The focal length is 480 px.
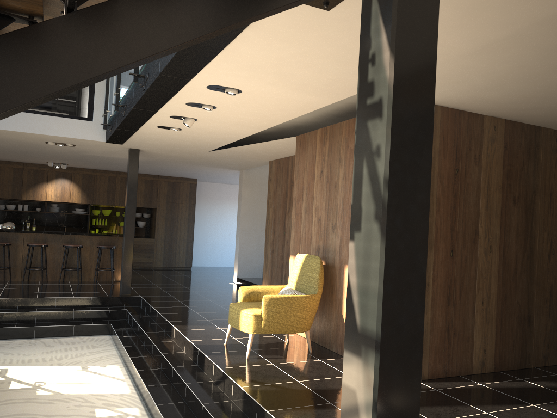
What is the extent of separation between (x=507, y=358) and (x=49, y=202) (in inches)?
472

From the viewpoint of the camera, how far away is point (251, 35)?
10.7 ft

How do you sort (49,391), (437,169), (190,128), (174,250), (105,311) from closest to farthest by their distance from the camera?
(437,169), (49,391), (190,128), (105,311), (174,250)

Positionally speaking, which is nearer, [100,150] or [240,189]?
[100,150]

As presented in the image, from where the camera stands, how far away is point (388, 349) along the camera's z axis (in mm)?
1404

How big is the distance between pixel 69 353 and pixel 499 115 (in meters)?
6.32

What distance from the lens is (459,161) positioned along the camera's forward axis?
488 centimetres

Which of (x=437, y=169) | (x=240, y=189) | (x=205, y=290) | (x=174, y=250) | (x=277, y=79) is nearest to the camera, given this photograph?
(x=277, y=79)

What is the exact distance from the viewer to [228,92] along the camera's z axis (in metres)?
4.65

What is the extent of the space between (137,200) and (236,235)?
3780mm

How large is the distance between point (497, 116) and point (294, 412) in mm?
3633

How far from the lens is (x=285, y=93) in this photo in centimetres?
465

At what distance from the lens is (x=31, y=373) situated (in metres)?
5.91

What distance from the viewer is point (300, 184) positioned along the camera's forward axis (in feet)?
21.5

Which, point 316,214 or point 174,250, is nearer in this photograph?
point 316,214

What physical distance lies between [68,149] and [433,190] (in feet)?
24.7

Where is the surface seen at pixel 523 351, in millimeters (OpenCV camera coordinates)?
(2681, 1487, 5289)

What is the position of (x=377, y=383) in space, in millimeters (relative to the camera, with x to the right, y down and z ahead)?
(284, 485, 1390)

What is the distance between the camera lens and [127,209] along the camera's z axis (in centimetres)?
882

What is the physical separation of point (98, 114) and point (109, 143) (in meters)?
0.55

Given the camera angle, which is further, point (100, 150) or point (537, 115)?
point (100, 150)

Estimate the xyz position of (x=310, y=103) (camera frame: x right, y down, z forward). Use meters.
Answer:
(0.33, -1.15, 4.97)

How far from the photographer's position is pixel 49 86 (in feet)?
6.18
